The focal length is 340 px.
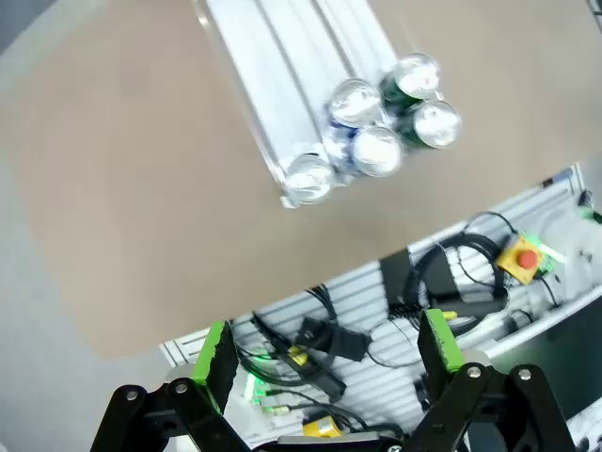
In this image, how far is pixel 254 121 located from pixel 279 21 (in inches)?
6.13

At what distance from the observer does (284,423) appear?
69.6 cm

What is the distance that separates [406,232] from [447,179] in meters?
0.100

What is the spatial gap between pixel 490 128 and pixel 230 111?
39.1 centimetres

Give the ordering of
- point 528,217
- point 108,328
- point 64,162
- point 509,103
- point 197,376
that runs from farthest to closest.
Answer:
point 528,217 → point 108,328 → point 64,162 → point 509,103 → point 197,376

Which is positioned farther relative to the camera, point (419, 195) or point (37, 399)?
point (37, 399)

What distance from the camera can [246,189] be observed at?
1.590ft

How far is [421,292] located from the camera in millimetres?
644

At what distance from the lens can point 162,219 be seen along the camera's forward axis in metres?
0.499

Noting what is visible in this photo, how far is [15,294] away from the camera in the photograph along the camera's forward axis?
1499 millimetres

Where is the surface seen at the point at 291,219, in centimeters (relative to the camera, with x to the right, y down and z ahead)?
(-1.3, -1.4, 49.1)

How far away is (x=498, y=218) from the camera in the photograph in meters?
0.620

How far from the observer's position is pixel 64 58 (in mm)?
453

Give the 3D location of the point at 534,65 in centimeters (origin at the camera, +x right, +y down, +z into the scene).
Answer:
(39.0, -27.3, 42.2)

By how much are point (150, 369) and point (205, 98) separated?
4.996 ft

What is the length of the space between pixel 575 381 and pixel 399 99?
847mm

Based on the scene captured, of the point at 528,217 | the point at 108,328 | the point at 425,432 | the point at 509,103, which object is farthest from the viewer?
the point at 528,217

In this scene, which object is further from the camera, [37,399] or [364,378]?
[37,399]

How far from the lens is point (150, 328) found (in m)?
0.540

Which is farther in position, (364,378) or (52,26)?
(364,378)

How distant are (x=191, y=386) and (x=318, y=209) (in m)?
0.401

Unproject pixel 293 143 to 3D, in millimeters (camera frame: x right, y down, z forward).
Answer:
(-8, -119, 463)

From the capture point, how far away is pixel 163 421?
3.59 inches
